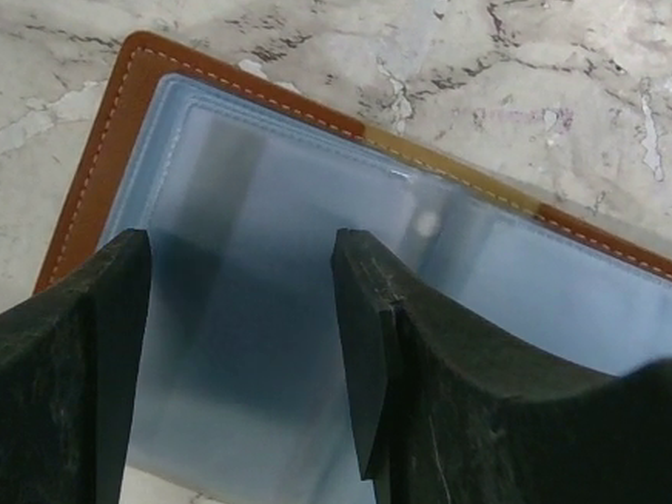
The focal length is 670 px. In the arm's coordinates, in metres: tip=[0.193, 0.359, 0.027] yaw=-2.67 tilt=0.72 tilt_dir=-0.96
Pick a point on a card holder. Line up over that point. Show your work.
Card holder: at (227, 165)
Where the gripper would land: (248, 235)
Error right in the image ≈ -0.005 m
Error up in the image ≈ 0.017 m
Image right, in the arm's axes = (cos(yaw), sin(yaw)) = (cos(-2.67), sin(-2.67)) = (-0.891, -0.454)
Image up, in the arm's axes = (-sin(yaw), cos(yaw)) = (0.454, -0.891)
Move = error right × image right + error up × image up = -0.005 × (-0.891, -0.454) + 0.017 × (0.454, -0.891) = (0.012, -0.013) m
New position = tip + move = (0.193, 0.359) + (0.012, -0.013) = (0.205, 0.346) m
Distance to move = √(0.012² + (-0.013)²) = 0.018 m
Already lined up (within 0.02 m)? 0.018 < 0.02, so yes
